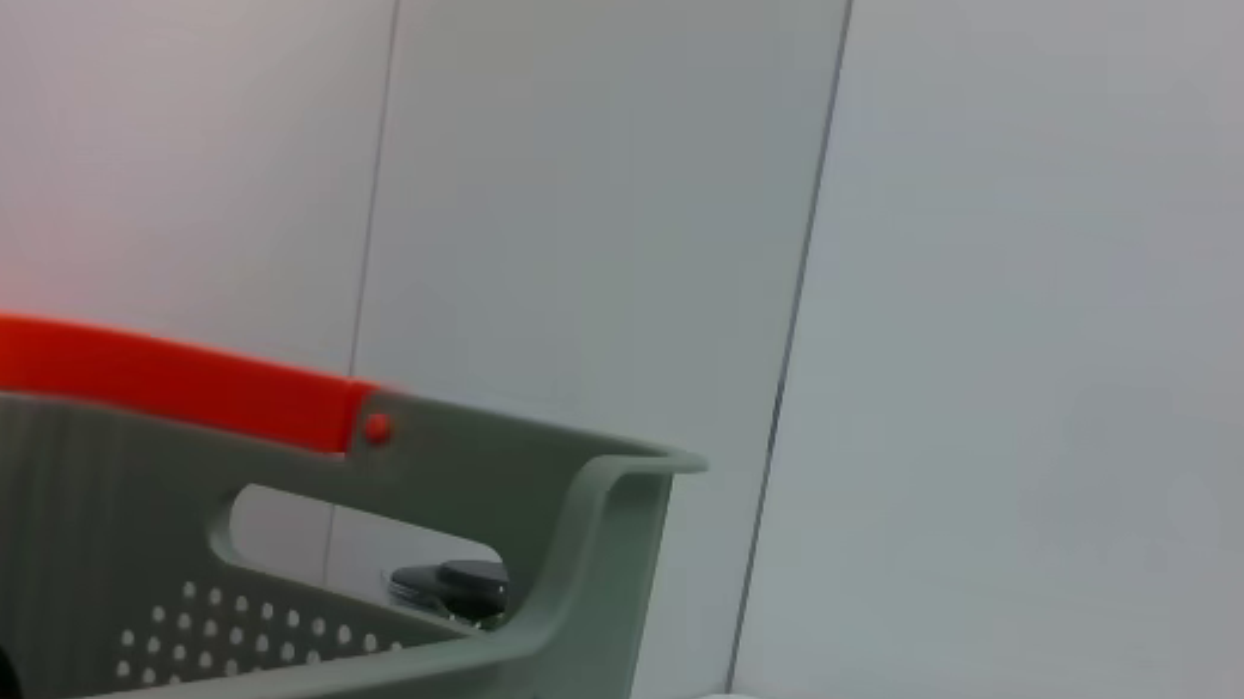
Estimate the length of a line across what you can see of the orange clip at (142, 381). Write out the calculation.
Actual span ≈ 2.3 cm
Edge pixels: (138, 409), (150, 336)
Span in pixels = √((150 − 138)² + (409 − 336)²) = 74 px
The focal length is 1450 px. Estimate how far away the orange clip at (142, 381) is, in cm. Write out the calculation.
Depth = focal length × actual span ÷ span in pixels = 1450 × 2.3 ÷ 74 = 45.1 cm
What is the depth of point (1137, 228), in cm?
84.1
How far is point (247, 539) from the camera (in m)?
0.58
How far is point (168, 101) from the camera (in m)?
0.50
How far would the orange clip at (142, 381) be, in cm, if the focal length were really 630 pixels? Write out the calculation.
Depth = focal length × actual span ÷ span in pixels = 630 × 2.3 ÷ 74 = 19.6 cm
